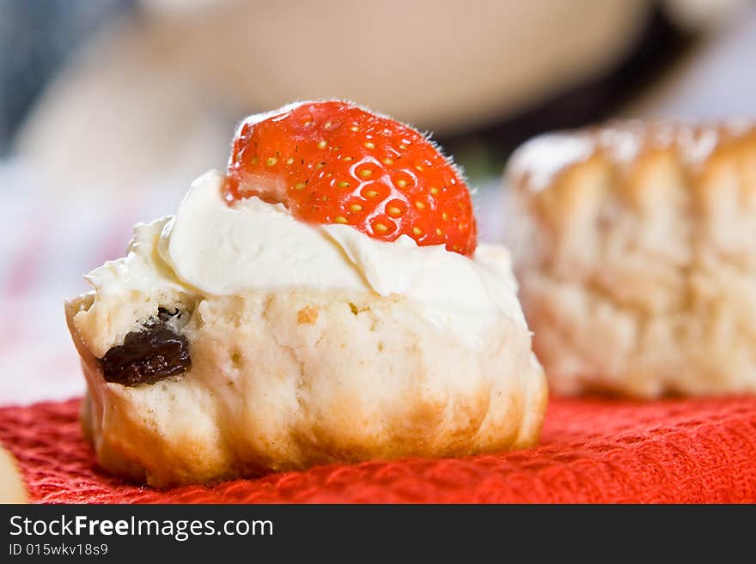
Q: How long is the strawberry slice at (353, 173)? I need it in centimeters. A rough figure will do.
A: It comes to about 3 cm.
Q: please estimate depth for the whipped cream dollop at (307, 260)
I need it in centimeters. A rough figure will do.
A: Depth: 17 cm.
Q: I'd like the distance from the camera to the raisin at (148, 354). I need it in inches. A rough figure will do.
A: Roughly 7 in.
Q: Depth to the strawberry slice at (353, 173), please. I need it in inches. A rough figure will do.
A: Roughly 7 in.
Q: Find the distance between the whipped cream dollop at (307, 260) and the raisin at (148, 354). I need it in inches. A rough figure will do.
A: roughly 1 in
